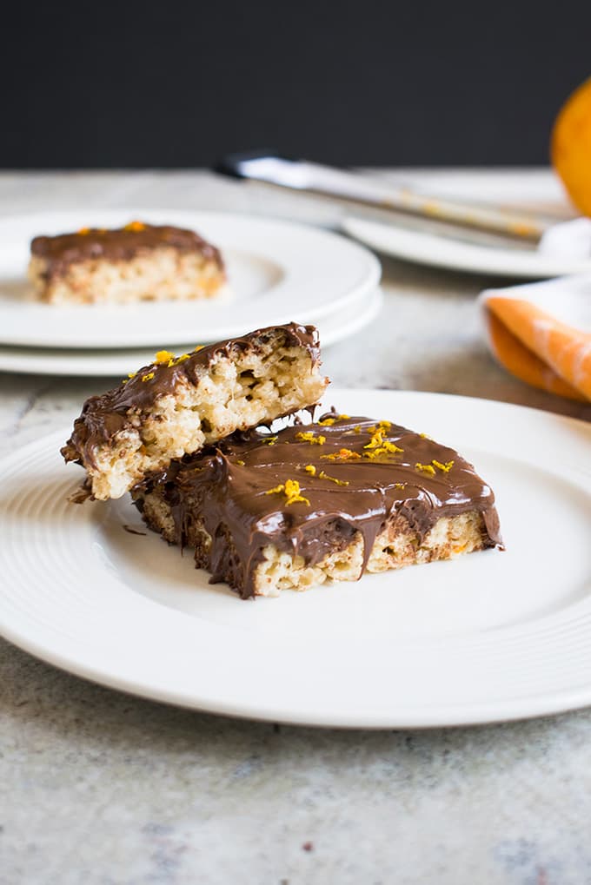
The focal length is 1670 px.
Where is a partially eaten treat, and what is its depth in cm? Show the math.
Location: (321, 504)
Edges: (140, 509), (494, 498)
Size in pixels = √((494 − 140)² + (509 − 498)²) = 354 px
Physical size ≈ 9.5 cm
Distance from the camera = focal length × physical size / size in pixels = 1670 × 9.5 / 354 = 44.8 cm
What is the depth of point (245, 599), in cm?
43.1
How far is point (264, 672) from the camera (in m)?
0.38
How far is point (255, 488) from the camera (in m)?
0.44
